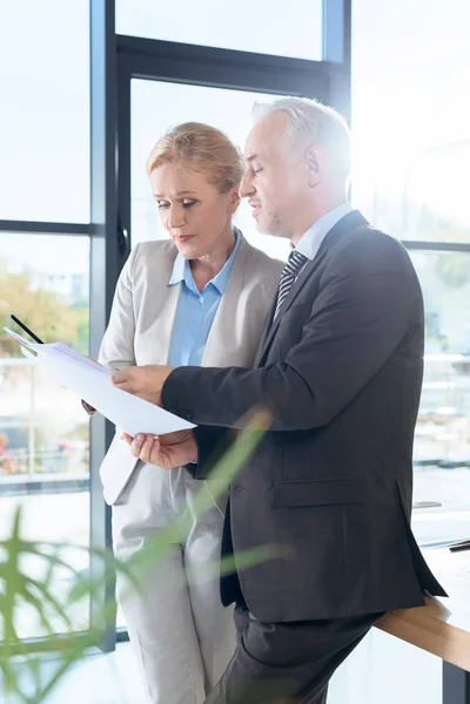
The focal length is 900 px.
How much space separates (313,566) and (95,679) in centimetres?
190

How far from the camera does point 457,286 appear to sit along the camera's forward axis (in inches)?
160

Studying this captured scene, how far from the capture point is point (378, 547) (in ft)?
4.61

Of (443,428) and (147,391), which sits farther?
(443,428)

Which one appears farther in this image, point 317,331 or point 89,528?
point 89,528

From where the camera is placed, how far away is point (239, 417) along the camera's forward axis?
4.61 ft

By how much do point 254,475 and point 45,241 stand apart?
212 centimetres

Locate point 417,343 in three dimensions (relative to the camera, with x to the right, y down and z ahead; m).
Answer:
(0.29, -0.01, 1.44)

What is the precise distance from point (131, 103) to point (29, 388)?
1.13 meters

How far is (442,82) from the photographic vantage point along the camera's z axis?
3.89 m

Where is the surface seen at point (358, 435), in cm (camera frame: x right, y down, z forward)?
(19, 13, 140)

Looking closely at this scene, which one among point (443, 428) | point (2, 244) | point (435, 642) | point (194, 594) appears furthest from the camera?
point (443, 428)

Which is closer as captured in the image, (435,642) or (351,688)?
(435,642)

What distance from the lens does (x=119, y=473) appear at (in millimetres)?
1943

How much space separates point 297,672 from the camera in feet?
4.68

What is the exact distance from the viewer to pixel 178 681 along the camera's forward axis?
1896 mm

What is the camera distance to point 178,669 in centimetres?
189

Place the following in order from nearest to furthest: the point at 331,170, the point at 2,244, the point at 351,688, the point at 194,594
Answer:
the point at 331,170, the point at 194,594, the point at 351,688, the point at 2,244

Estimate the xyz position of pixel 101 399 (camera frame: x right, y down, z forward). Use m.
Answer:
(-0.21, 0.07, 1.40)

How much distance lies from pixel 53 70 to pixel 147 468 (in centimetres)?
195

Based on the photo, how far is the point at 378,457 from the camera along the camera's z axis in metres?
1.41

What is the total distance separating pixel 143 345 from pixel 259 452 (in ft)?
1.79

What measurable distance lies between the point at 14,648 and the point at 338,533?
1.07m
